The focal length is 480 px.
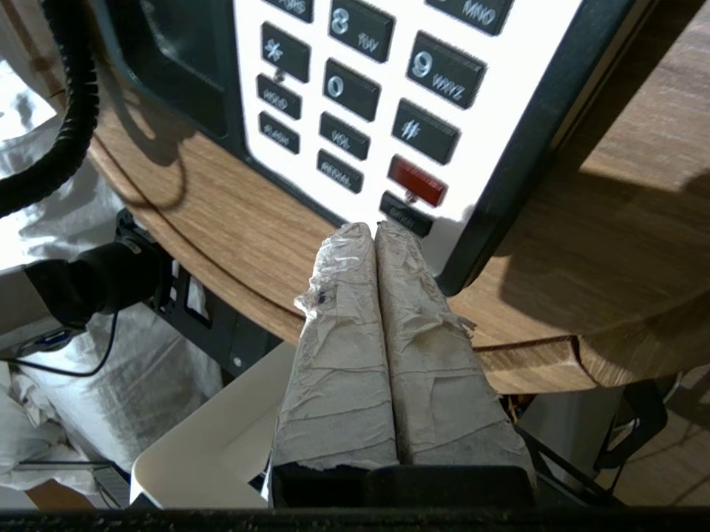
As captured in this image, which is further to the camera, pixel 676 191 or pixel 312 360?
pixel 676 191

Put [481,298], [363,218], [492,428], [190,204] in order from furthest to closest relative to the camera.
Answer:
[190,204] → [481,298] → [363,218] → [492,428]

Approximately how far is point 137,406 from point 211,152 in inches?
39.04

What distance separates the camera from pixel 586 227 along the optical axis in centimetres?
13.2

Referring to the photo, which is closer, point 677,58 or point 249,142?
point 677,58

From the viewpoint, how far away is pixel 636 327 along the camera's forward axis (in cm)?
13.9

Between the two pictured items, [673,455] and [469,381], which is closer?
[469,381]

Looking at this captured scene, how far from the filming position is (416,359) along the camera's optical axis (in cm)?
8.6

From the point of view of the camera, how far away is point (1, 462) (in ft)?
4.032

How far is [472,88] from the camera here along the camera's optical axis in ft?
0.295

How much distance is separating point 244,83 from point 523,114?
74mm

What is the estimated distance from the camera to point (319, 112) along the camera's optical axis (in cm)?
11.6

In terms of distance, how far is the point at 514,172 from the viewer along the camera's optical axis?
0.323 ft

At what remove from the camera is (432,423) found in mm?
76

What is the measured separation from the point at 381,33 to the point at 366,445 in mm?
75

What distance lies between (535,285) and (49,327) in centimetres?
50.5

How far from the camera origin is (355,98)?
106 mm

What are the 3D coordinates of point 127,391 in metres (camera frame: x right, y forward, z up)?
(-0.491, 0.995, -0.272)

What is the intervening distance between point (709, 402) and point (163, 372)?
105.1cm

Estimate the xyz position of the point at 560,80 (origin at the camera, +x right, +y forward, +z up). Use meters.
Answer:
(0.035, 0.082, 0.031)

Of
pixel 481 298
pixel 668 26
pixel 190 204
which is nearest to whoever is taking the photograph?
pixel 668 26

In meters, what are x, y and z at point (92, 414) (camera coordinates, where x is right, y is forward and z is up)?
(-0.576, 1.003, -0.326)

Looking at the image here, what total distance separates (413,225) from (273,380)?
1.130ft
